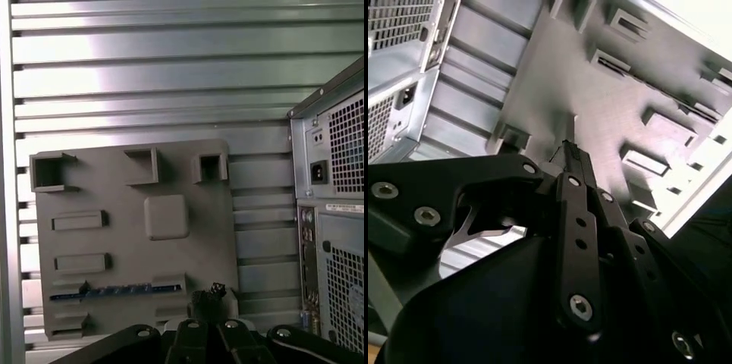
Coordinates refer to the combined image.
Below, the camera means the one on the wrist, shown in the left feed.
Give me the range from the camera to the grey fixture plate at (136, 250). Use centimeters. Leave out the unit.
Answer:
33.2
Roughly how far is the spot at pixel (321, 197) from the grey fixture plate at (136, 250) in the actual scene in centimeters? Leave out the unit.
Answer:
20.4
Camera distance of the spot at pixel (82, 232) in centimeters? Leave out the unit.
Answer:
33.2
Can you tell me whether the spot at pixel (349, 294) or the spot at pixel (247, 238) is closer to the camera?
Answer:
spot at pixel (349, 294)
In this picture, how far from the camera is the spot at pixel (321, 197) in centimeters? Leave out the unit.
Answer:
30.4
From the camera's viewpoint, is the spot at pixel (179, 292) closer in than the spot at pixel (324, 23)?
Answer:
yes
